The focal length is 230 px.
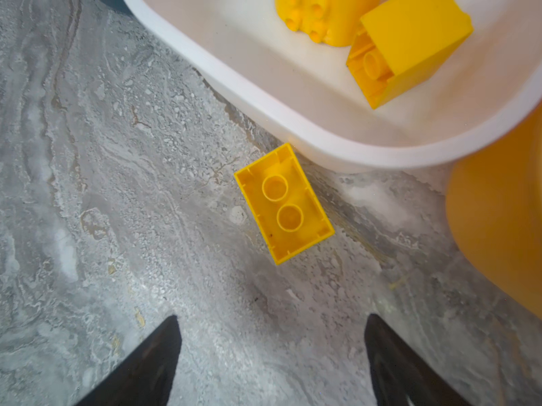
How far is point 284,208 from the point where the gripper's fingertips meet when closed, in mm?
50

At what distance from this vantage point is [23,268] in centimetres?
14.9

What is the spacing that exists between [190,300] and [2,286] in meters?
0.129

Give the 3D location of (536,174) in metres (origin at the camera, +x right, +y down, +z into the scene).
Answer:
(0.073, -0.008, 0.062)

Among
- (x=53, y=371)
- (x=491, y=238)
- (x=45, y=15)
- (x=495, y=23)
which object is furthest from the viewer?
(x=45, y=15)

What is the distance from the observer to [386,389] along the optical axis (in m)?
0.081

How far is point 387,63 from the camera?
101 mm

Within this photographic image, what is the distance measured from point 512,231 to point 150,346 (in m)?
0.123

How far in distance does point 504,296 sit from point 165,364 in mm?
163

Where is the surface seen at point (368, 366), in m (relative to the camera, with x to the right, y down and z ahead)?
(0.051, 0.081, 0.123)

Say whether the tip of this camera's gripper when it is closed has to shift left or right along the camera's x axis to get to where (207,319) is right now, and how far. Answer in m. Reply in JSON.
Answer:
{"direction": "left", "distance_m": 0.036}

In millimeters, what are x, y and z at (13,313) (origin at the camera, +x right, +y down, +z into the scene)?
(-165, 66, 147)

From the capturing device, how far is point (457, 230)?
0.366 feet

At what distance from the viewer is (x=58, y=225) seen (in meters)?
0.149

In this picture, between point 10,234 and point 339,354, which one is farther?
point 10,234

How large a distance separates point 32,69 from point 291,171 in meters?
0.203

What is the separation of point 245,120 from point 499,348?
0.583 ft

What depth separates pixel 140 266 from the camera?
0.462 feet

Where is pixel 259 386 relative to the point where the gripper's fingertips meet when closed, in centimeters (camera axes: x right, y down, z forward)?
(-0.5, 4.6, 3.3)

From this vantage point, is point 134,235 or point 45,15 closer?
point 134,235

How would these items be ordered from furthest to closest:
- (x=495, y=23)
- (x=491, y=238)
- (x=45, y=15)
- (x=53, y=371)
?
1. (x=45, y=15)
2. (x=53, y=371)
3. (x=495, y=23)
4. (x=491, y=238)

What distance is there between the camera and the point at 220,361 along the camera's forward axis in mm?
131

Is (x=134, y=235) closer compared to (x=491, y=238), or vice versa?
(x=491, y=238)

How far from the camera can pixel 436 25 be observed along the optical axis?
10.0 centimetres

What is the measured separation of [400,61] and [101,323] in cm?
20.9

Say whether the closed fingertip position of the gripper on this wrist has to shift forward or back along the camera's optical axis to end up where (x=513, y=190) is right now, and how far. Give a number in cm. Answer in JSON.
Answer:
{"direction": "back", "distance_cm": 2.5}

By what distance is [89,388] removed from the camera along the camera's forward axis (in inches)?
5.44
